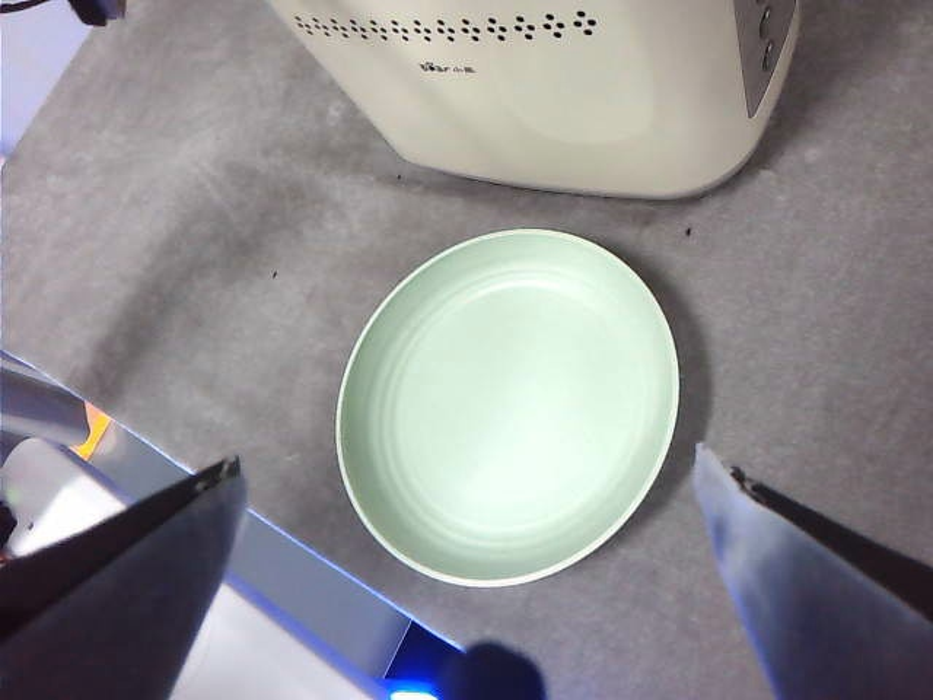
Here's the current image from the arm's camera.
The mint-green plate at (506, 407) sits 37.6 centimeters from the camera.
Measured against the claw, the mint-green plate at (506, 407) lies right.
